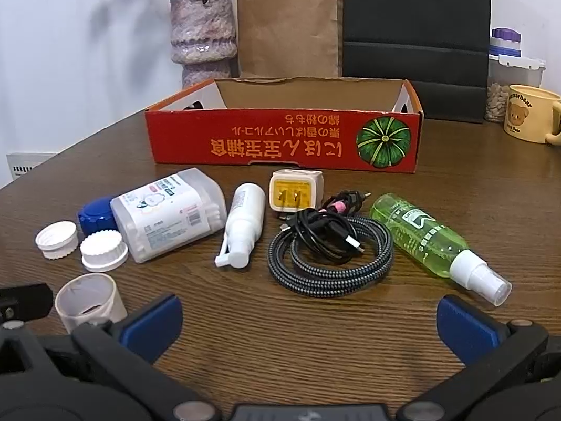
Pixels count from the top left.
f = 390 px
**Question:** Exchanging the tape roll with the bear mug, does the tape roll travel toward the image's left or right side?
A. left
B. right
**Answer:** B. right

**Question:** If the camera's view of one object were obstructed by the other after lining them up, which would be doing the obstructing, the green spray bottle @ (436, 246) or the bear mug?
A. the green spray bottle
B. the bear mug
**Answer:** A. the green spray bottle

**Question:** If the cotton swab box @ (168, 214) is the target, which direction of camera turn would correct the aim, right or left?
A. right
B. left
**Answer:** B. left

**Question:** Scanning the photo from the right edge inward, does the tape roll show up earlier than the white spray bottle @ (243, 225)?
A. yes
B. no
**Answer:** B. no

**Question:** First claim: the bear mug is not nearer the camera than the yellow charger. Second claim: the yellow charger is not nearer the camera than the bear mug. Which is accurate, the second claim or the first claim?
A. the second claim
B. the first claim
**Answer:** B. the first claim

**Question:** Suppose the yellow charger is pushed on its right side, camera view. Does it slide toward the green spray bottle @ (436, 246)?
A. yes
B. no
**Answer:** B. no

